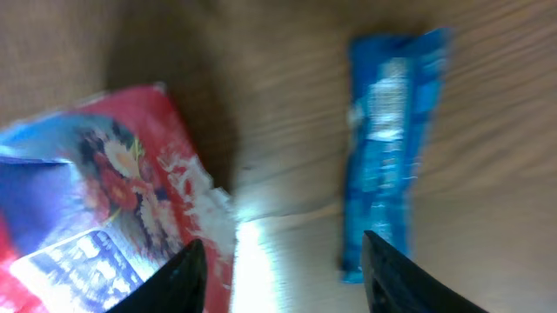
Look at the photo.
* **the blue packet at column 397, row 61 height off gripper centerline, wrist view:** Up: 0.05 m
* **the blue packet at column 397, row 61 sideways distance from gripper:** Right: 0.07 m
